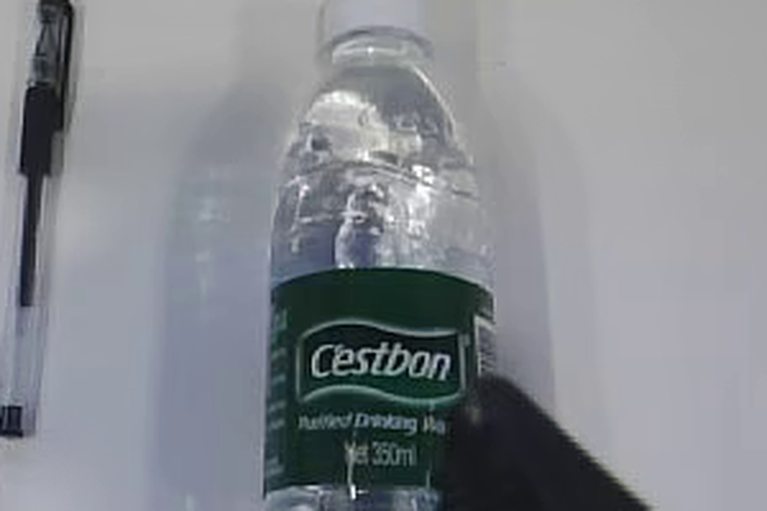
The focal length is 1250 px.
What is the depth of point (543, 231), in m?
0.373
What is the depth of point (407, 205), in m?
0.326
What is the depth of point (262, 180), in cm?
39.3
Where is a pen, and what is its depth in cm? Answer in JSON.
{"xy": [52, 39], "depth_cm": 41.6}
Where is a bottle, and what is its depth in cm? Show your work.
Location: (382, 261)
Endpoints: (272, 301), (492, 308)
Span in the image = √((492 − 272)² + (308 − 301)²) = 220 px
Real span ≈ 5.7 cm
Distance from the camera = focal length × real span / span in the image = 1250 × 5.7 / 220 = 32.4 cm
